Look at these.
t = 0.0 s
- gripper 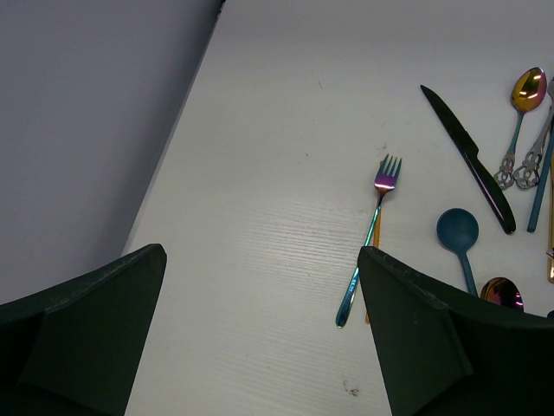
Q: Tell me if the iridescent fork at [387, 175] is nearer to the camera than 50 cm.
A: Yes.
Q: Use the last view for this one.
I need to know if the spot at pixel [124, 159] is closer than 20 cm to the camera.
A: No.
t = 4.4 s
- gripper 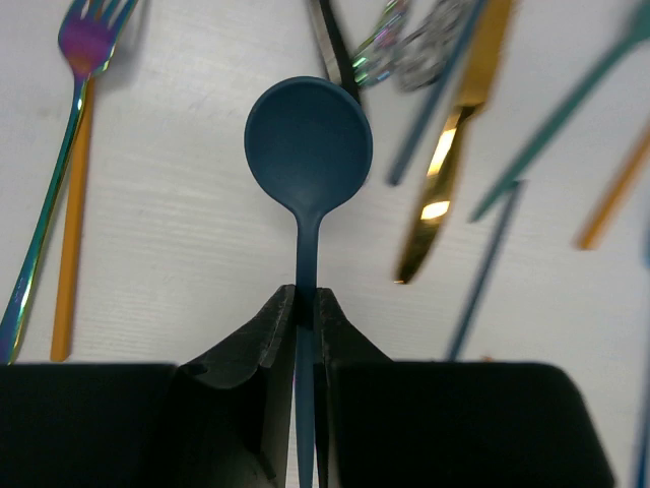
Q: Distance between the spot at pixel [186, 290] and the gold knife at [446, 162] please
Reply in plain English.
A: I get 15.3 cm.
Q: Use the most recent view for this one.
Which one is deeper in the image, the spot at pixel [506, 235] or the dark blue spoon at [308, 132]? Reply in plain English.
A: The spot at pixel [506, 235] is further.
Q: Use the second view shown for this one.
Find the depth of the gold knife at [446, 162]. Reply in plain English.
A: I'd say 21.2 cm.
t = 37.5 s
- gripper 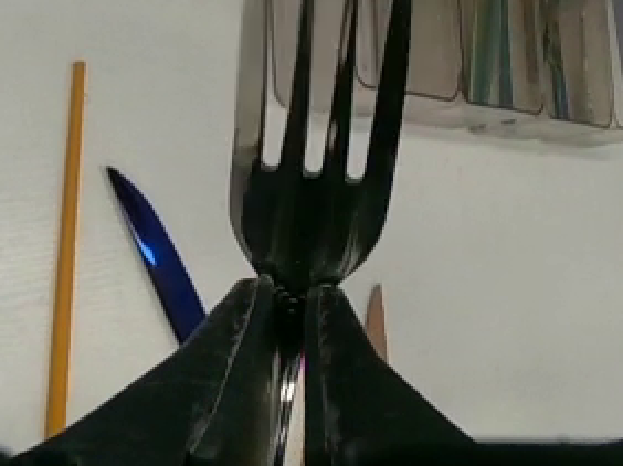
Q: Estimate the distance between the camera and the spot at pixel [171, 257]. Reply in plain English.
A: It's 38.7 cm away.
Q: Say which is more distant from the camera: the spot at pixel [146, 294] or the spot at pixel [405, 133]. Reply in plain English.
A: Probably the spot at pixel [405, 133].
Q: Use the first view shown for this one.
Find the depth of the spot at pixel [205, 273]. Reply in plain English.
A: Somewhere near 39.0 cm.
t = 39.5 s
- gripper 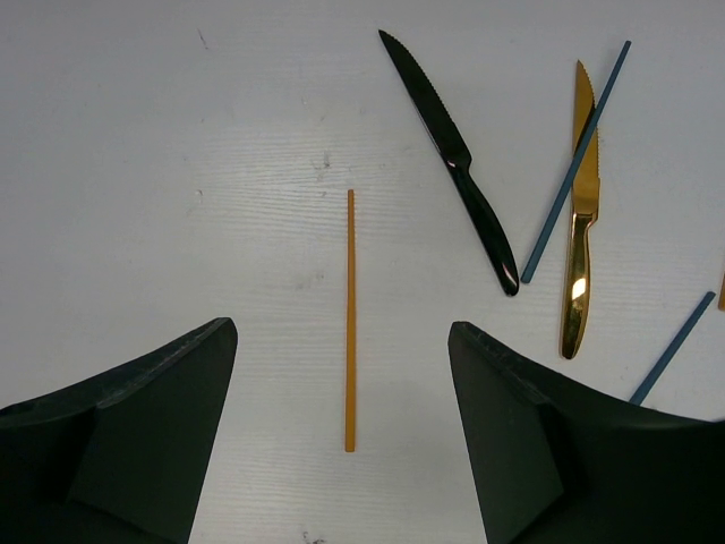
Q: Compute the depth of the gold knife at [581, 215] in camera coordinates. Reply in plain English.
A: Close to 31.7 cm.
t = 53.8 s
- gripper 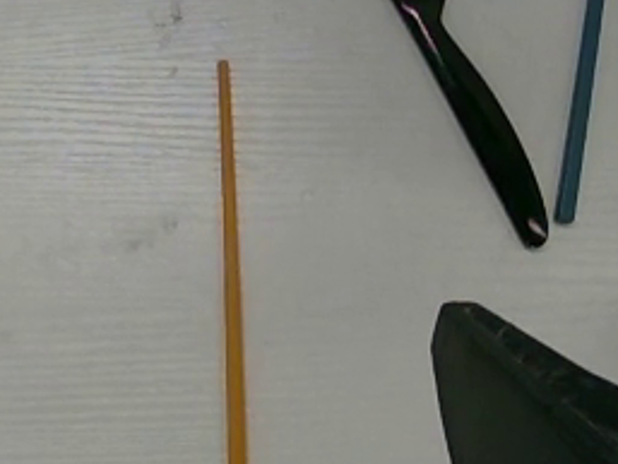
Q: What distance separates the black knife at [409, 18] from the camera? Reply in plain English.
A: Approximately 36.9 cm.
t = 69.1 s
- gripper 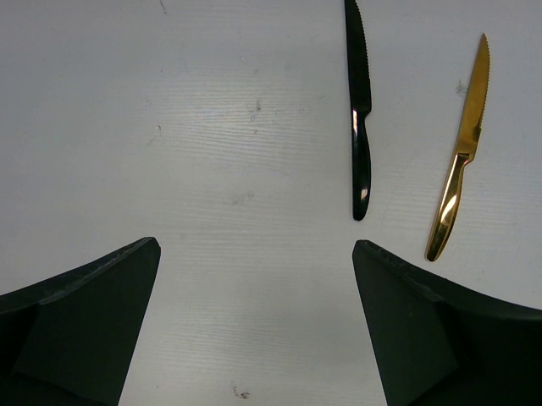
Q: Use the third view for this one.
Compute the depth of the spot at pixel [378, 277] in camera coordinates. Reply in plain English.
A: Looks like 48.2 cm.
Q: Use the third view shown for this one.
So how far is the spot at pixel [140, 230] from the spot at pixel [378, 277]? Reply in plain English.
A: Roughly 15.5 cm in a straight line.
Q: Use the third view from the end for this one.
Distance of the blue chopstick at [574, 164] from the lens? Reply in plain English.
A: I'd say 31.7 cm.
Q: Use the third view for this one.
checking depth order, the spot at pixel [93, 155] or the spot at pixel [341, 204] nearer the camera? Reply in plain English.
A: The spot at pixel [341, 204] is nearer.
